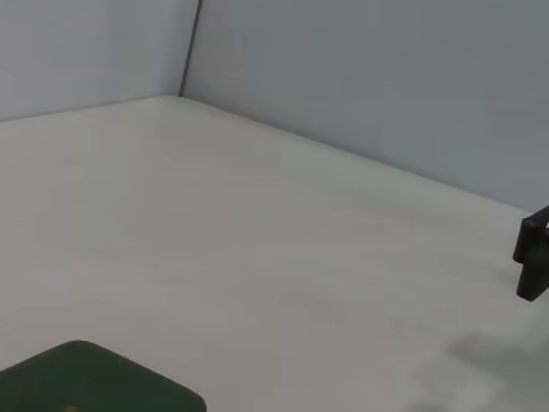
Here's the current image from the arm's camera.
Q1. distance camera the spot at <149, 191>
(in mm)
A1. Somewhere near 662 millimeters.

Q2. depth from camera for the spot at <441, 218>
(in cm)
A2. 78.1 centimeters from the camera.

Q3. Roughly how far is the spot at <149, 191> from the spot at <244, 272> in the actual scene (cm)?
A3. Looks like 12.5 centimeters.

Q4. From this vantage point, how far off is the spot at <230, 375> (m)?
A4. That's 0.448 meters.

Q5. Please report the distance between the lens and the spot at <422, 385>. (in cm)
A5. Estimated at 48.8 centimeters.

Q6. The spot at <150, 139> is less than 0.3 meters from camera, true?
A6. Nope.

